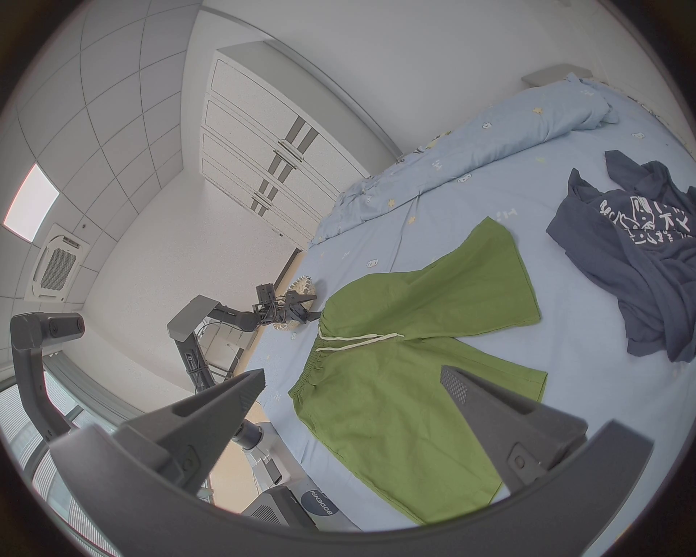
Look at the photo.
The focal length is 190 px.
What's the distance between point <376, 269> and point <299, 158>, in meters? A rough figure will do. Digits only. 1.2
What's the distance between point <193, 244> and point <190, 249>, in meters? A rough figure will do. Digits only. 0.1
What's the distance between point <464, 238> and point <306, 154>, in meters? A rough figure will do. Digits only. 1.3
Give me the range from the camera to point <193, 244>. (in meters) A rough figure will do. Digits only. 2.7
